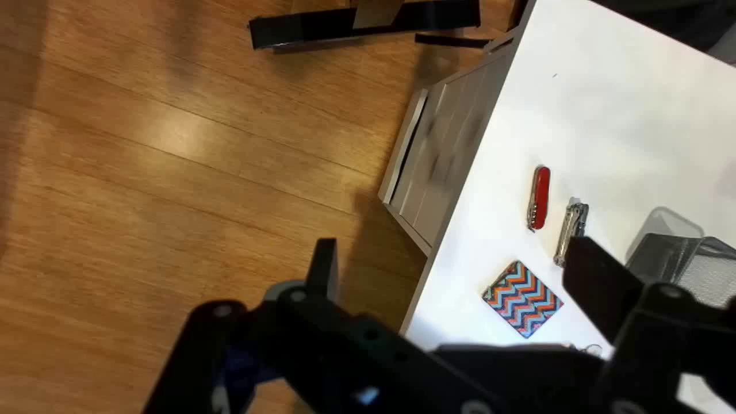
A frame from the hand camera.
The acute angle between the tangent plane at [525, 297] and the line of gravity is 89 deg.
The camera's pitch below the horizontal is 79 deg.
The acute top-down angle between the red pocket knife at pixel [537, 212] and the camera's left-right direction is 87 deg.
